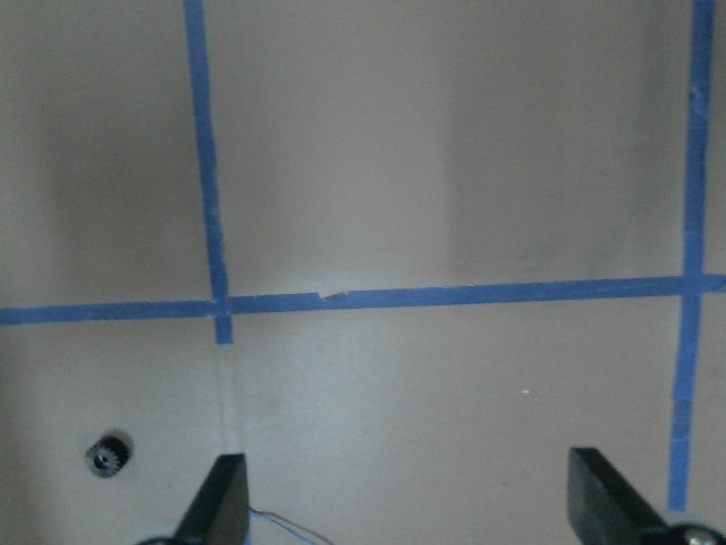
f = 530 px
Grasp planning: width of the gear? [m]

0.025 m.

